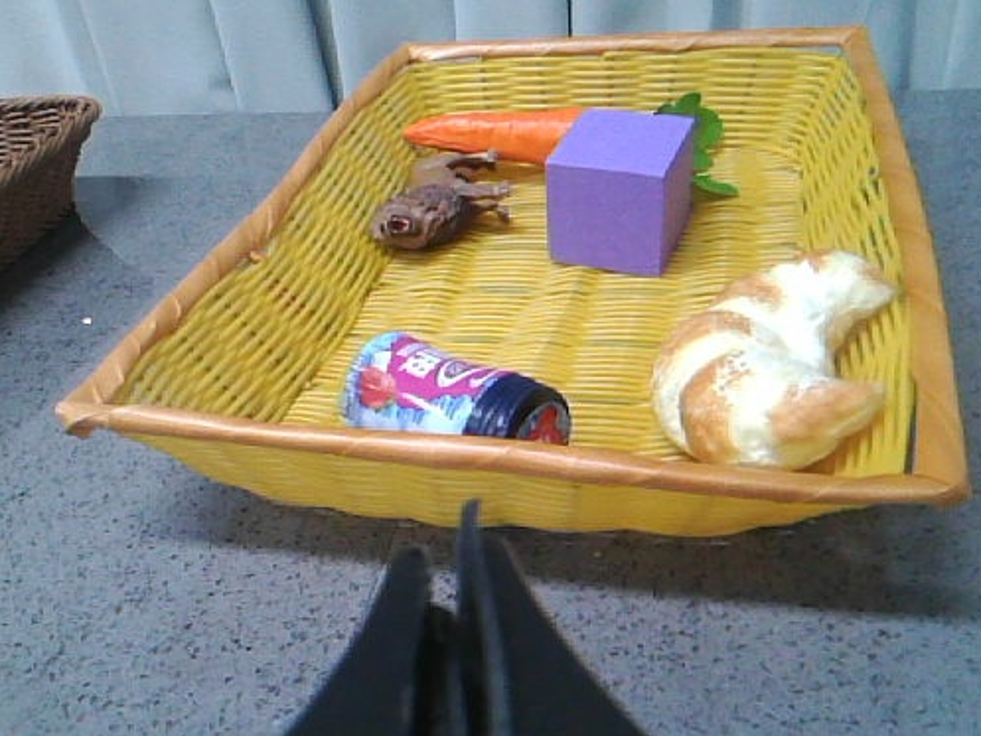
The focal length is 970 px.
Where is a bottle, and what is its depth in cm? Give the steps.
Location: (407, 385)
Edge pixels: (347, 377), (560, 394)
Size in the image = √((560 − 347)² + (394 − 377)²) = 214 px
Physical size ≈ 8.1 cm
Distance from the camera = focal length × physical size ÷ size in the image = 970 × 8.1 ÷ 214 = 36.7 cm
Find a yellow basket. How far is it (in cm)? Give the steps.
Location: (227, 379)
Edge pixels: (158, 305), (935, 274)
Size in the image = √((935 − 158)² + (305 − 274)²) = 778 px
Physical size ≈ 29.9 cm
Distance from the camera = focal length × physical size ÷ size in the image = 970 × 29.9 ÷ 778 = 37.3 cm
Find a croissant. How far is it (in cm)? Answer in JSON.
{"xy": [749, 393], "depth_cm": 32.4}
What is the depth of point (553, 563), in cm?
34.5
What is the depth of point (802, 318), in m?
0.355
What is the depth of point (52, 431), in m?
0.451
